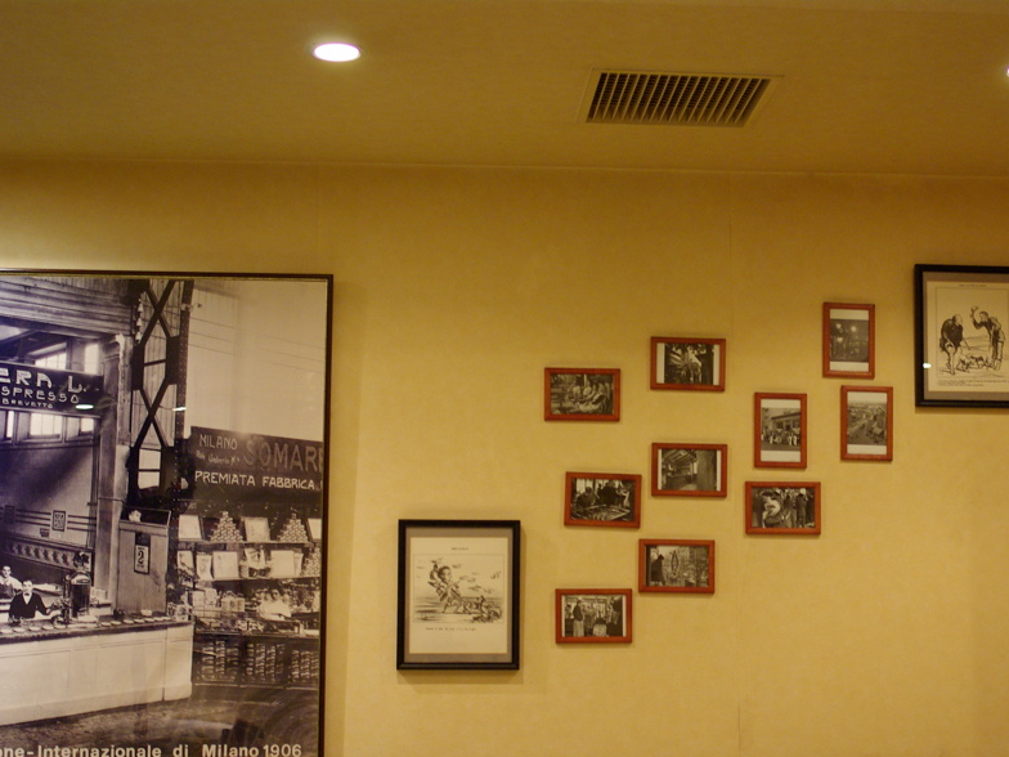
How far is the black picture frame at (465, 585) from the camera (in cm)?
429.1
